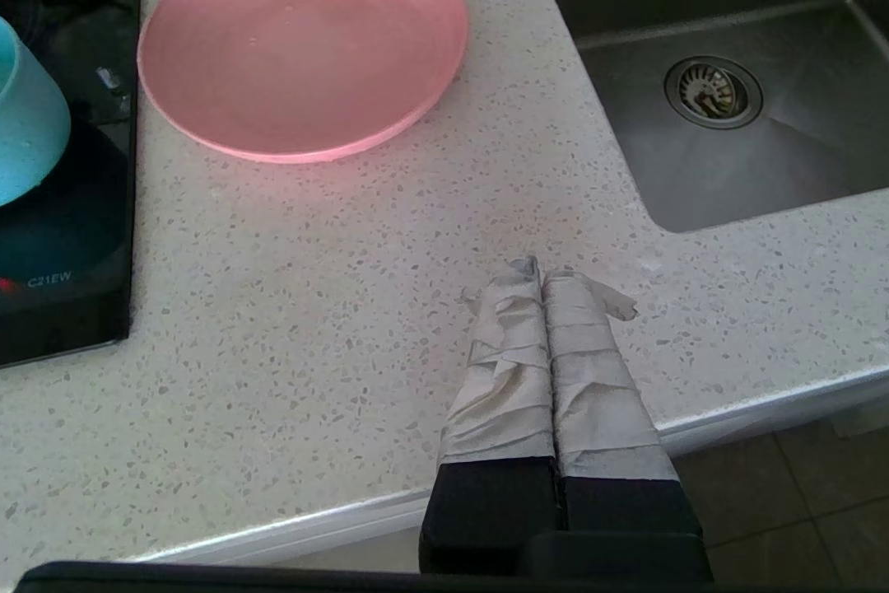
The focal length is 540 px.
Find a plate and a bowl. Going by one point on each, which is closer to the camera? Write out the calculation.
Plate: at (302, 73), depth ≈ 34.5 cm
Bowl: at (0, 124), depth ≈ 27.1 cm
Compare the depths: 27.1 < 34.5
Closer: bowl
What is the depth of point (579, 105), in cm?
34.6
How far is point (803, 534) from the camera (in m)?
1.00
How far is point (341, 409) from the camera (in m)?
0.26
